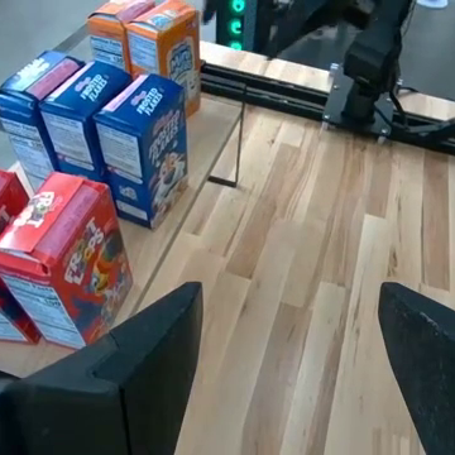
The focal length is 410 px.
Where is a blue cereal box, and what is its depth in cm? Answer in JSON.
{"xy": [143, 119], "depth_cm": 31.3}
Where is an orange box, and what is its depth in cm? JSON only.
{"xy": [162, 32], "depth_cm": 40.1}
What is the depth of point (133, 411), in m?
0.062
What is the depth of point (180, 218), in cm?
41.5
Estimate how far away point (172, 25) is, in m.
0.411
